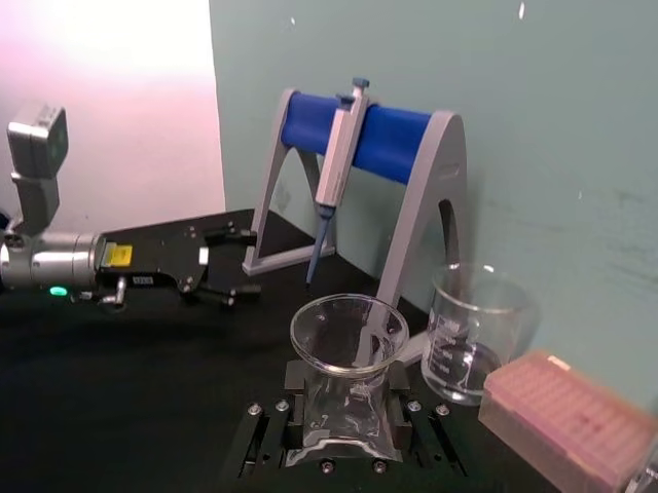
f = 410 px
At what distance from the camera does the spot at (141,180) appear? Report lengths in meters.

1.038 m

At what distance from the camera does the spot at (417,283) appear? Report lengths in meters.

0.560 m

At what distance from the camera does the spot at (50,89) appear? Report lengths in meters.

0.868 m

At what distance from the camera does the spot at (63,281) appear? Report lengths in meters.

0.360 m

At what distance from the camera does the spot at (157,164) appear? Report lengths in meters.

1.041 m

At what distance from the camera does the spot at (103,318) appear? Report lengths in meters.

0.509 m

